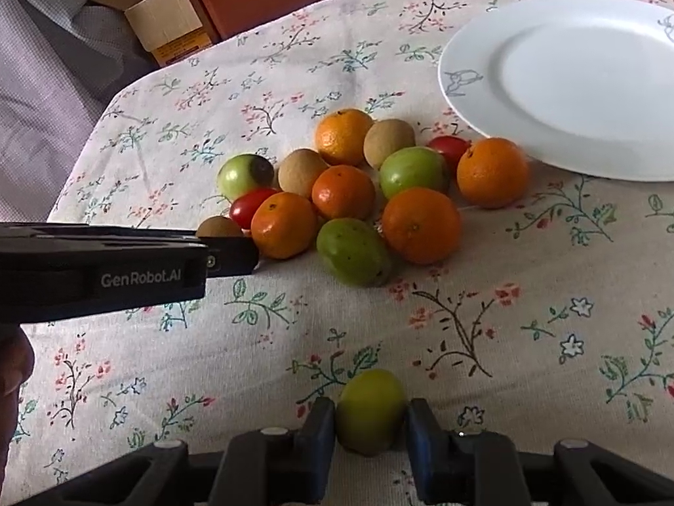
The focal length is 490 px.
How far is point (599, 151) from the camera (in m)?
0.209
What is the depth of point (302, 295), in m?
0.223
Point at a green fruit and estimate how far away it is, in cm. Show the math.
Pixel: (368, 415)
Edge pixels: (357, 451), (384, 370)
Span in the image = √((384 − 357)² + (451 − 370)²) = 85 px
True span ≈ 2.6 cm
Distance = focal length × true span ÷ span in the image = 490 × 2.6 ÷ 85 = 15.0 cm
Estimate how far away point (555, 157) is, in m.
0.210
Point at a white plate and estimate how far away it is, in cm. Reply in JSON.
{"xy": [602, 86], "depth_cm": 24.4}
